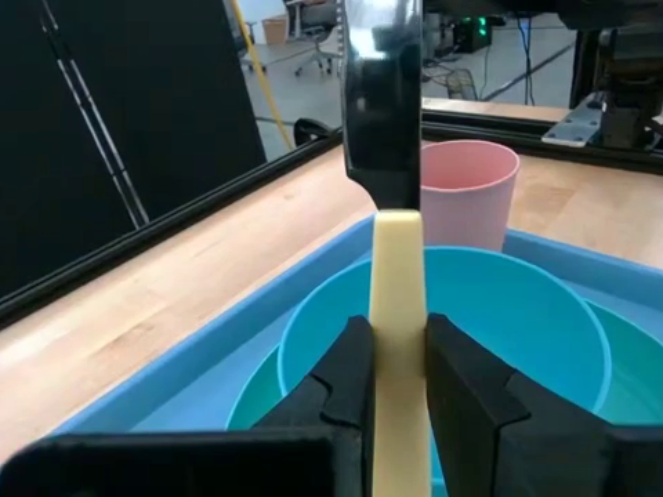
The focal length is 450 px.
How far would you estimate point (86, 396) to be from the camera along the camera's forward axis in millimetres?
335

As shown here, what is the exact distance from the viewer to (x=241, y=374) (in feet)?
1.07

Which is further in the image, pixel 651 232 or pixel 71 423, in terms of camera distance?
pixel 651 232

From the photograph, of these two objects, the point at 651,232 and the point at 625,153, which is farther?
the point at 625,153

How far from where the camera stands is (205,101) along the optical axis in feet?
7.61

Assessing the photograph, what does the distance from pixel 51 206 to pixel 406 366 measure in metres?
2.13

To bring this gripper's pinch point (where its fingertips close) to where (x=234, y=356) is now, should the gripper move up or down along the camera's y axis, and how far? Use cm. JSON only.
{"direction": "down", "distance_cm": 6.2}

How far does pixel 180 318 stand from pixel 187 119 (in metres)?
2.08

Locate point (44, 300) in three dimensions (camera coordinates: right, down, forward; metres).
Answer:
(-0.284, 0.052, 0.453)

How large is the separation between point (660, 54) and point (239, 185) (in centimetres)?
48.0

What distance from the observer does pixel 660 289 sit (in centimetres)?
30.0

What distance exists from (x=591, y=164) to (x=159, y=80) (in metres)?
2.07

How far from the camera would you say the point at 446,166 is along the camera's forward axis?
34.1 cm

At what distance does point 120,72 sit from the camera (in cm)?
198.8

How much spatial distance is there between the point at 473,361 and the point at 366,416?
0.02m

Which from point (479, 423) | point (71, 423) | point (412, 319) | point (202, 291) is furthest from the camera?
point (202, 291)

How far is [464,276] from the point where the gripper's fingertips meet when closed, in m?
0.17

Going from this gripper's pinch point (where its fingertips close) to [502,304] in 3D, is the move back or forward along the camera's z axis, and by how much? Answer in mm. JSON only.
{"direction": "forward", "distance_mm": 144}

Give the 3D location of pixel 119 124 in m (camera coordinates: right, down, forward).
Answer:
(-0.940, -0.549, 2.026)

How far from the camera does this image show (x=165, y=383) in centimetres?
31.4

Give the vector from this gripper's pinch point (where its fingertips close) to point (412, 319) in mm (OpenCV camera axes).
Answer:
(3, -5, -11)

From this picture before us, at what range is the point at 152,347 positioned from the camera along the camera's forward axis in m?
0.37

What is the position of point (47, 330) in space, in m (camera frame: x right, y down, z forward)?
(-0.260, 0.075, 0.418)

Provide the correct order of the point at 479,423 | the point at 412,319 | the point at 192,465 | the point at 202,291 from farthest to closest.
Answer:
the point at 202,291 → the point at 412,319 → the point at 479,423 → the point at 192,465

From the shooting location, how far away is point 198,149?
2342 mm

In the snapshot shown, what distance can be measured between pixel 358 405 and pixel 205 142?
245.8cm

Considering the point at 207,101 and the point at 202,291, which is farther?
the point at 207,101
